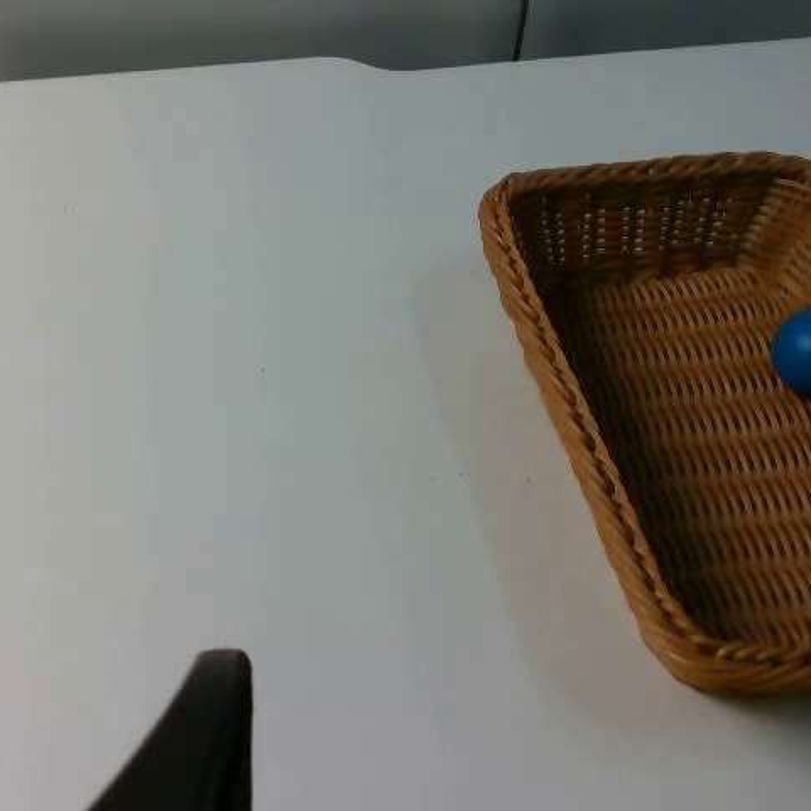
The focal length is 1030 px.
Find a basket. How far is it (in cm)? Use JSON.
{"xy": [666, 421], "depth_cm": 51.2}
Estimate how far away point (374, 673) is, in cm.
43.3
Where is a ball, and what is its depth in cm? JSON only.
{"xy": [806, 352], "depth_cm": 50.2}
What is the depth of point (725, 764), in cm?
40.8
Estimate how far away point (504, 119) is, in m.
0.708
